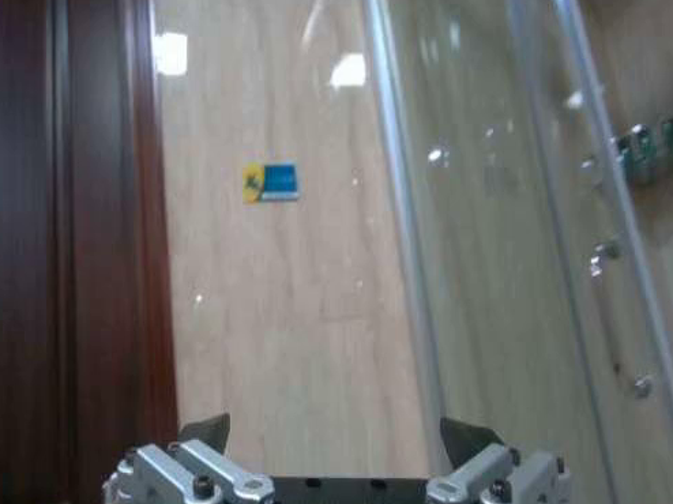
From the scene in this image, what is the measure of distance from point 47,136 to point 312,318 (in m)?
0.64

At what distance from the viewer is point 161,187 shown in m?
0.87

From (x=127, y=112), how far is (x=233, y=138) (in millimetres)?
218

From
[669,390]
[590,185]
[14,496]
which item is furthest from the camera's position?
[14,496]

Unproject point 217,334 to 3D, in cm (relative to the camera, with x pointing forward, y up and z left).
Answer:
(84.3, -11.9, 23.0)

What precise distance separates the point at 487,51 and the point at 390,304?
42.5cm

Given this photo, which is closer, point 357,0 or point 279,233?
point 279,233

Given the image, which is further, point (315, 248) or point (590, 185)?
point (315, 248)

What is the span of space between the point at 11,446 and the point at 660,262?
5.199 ft

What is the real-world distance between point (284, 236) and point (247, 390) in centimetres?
24.9

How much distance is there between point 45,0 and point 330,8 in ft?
2.16

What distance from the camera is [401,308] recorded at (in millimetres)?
974

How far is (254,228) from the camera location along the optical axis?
91.7 centimetres

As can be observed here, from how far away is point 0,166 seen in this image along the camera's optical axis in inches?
34.91

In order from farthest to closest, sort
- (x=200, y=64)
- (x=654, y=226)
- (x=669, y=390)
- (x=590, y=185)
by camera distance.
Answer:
1. (x=654, y=226)
2. (x=200, y=64)
3. (x=590, y=185)
4. (x=669, y=390)

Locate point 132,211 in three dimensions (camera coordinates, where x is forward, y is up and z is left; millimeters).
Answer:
(861, 60, 402)

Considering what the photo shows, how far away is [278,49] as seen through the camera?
3.424 feet

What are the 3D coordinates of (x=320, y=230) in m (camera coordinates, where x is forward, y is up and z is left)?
(0.958, 0.034, 0.035)

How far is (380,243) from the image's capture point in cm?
99.4

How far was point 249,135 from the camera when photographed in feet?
3.17

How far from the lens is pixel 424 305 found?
992mm

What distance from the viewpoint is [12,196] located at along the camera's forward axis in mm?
880

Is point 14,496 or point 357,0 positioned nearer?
point 14,496
